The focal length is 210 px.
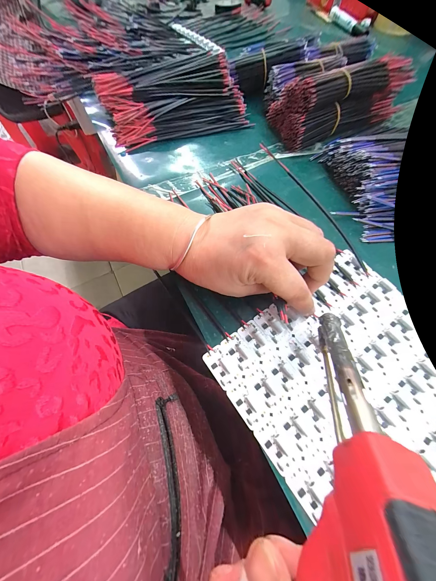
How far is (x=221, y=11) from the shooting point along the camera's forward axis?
568 mm

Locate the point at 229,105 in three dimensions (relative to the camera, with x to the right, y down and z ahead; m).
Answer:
(0.018, -0.295, 0.339)

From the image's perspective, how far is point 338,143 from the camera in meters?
0.283

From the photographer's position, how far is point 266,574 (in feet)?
0.266

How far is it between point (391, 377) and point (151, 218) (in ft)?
0.817

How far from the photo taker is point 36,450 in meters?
0.098

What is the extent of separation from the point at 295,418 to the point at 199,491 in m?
0.143

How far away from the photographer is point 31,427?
0.337 feet

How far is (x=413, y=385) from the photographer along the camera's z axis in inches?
7.06

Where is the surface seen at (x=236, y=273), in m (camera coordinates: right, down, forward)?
(0.014, -0.013, 0.158)

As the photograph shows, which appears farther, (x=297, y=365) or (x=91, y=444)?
(x=297, y=365)

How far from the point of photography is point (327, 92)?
0.911 ft

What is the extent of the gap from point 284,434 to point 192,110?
43.9 centimetres

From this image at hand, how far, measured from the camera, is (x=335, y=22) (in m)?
0.508

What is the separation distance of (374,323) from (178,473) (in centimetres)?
22.8

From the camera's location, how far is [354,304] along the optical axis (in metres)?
0.211

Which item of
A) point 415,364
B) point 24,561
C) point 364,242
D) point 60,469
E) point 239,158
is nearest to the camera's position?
point 24,561

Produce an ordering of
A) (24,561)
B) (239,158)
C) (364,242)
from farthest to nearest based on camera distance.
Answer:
1. (239,158)
2. (364,242)
3. (24,561)

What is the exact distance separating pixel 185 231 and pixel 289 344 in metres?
0.138

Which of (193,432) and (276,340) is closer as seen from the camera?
(276,340)

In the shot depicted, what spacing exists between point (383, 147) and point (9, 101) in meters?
1.396

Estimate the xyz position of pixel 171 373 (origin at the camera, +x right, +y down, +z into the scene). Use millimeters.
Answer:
(-60, 106, 273)

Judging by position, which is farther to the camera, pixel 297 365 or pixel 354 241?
pixel 354 241
